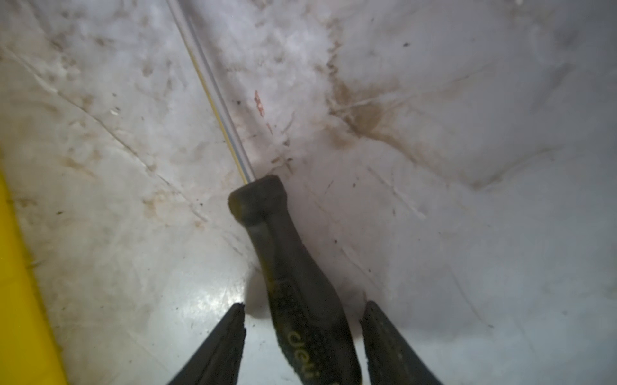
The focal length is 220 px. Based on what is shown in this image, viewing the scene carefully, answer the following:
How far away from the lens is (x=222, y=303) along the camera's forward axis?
0.100 metres

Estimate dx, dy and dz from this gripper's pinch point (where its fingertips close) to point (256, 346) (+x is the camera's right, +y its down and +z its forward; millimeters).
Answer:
(-21, 19, 8)

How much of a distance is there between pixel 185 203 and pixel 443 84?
0.369ft

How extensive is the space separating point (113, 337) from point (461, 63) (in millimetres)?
191

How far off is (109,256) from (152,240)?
0.076 feet

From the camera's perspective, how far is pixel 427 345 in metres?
0.096

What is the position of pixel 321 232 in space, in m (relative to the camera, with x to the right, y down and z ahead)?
(0.007, 0.017, 0.092)

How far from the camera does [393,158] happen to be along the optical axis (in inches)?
3.35

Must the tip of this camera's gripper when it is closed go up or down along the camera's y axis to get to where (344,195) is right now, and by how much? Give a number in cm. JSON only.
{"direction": "up", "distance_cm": 4.9}

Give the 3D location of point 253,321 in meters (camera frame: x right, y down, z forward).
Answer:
(-0.023, 0.057, 0.100)

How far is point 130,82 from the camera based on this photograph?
0.088 m

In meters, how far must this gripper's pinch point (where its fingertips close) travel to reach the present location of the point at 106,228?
0.095

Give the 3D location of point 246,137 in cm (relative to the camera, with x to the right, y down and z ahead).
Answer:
(-2.3, -2.0, 8.8)

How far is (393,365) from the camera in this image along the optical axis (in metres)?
0.064

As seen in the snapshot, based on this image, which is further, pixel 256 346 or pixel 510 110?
pixel 256 346

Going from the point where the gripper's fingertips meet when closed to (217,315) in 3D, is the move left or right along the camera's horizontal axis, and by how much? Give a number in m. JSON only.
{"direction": "left", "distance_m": 0.040}

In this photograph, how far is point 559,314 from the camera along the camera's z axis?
9.0 cm

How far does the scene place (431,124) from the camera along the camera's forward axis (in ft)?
0.270

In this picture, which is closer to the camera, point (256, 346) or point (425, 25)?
point (425, 25)

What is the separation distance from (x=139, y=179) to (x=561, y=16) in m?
0.169

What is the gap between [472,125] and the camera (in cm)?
8.1

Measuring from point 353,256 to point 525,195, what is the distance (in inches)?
2.75

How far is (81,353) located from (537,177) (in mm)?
220

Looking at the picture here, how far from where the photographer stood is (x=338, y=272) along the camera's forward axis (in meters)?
0.094
